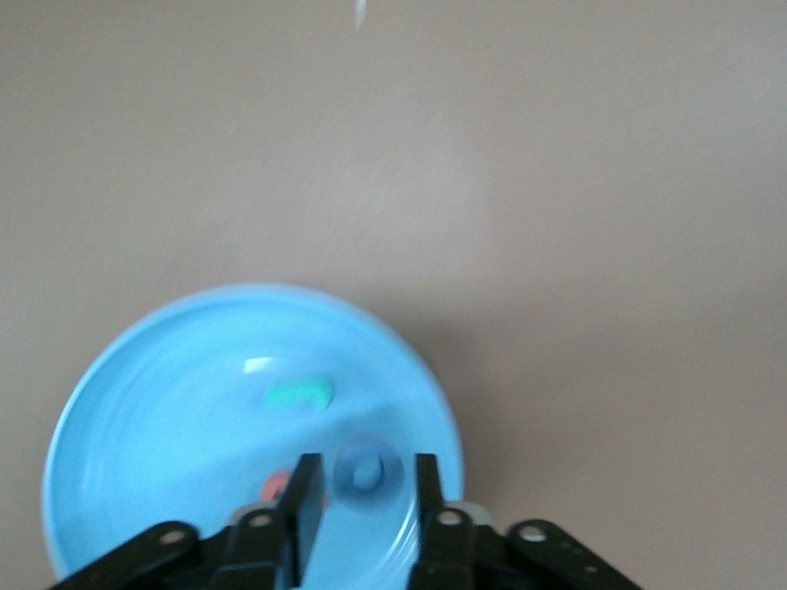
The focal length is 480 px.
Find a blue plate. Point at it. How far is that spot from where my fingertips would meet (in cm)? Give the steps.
Where the fingertips would meet: at (367, 480), depth ≈ 16.4 cm
Blue plate: at (239, 380), depth ≈ 24.3 cm
Forward = object depth − fingertip depth = 24.3 − 16.4 = 7.9 cm
Right of the fingertips ≈ -7.1 cm
Down from the fingertips ≈ -2.1 cm
Distance = √(forward² + right² + down²) = √(7.9² + (-7.1)² + (-2.1)²) = 10.8 cm
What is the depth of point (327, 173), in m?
0.250
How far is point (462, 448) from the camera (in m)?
0.261
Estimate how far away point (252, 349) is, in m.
0.241
